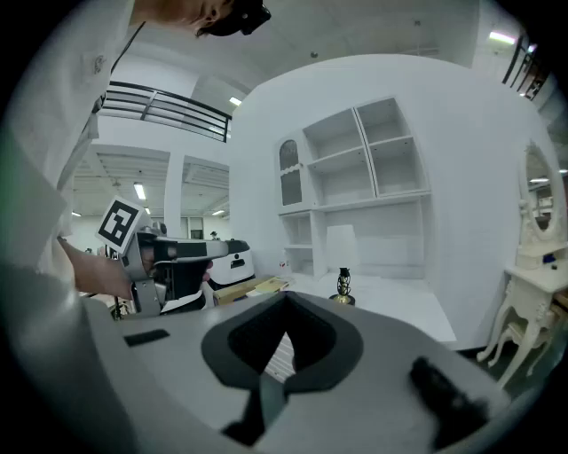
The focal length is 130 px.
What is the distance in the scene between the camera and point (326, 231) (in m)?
1.059

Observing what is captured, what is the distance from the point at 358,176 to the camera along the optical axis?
0.895 metres

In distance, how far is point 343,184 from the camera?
0.970m

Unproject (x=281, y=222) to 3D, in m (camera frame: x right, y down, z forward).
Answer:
(-0.028, -0.036, 1.078)

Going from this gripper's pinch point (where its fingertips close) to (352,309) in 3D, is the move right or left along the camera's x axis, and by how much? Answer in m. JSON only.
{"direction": "right", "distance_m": 0.047}

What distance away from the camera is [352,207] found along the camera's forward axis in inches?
33.55

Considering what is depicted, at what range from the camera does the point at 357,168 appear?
89.5cm

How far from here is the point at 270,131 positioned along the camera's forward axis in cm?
148.8

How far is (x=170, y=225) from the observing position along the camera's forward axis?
1.510 meters

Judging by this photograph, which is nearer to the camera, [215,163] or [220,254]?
[220,254]

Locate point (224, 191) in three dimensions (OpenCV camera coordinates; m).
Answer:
(-1.873, -1.078, 3.897)

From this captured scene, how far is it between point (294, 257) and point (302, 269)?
16.4cm

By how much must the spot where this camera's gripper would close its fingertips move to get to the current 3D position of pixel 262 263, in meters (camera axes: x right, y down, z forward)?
(-0.272, 0.398, 1.471)

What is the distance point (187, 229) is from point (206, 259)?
553.3 cm

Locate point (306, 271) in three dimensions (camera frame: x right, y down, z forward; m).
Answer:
(0.182, 0.386, 1.104)

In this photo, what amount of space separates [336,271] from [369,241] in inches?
13.67

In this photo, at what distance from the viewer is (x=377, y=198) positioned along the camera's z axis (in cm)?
63.1

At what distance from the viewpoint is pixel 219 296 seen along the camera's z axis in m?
0.890

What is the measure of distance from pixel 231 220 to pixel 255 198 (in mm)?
704

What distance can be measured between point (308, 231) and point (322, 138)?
32.78 inches

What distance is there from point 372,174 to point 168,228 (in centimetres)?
225.3

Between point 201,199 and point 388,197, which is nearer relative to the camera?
point 388,197

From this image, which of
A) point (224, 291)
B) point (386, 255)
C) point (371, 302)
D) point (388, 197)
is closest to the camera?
point (371, 302)

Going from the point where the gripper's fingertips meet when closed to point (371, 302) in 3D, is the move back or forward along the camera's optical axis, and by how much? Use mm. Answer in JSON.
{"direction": "forward", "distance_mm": 434}

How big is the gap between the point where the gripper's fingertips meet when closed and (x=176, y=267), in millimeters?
163

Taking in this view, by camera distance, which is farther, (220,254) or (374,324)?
(220,254)

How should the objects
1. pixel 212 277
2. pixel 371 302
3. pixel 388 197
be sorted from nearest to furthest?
pixel 371 302 → pixel 388 197 → pixel 212 277
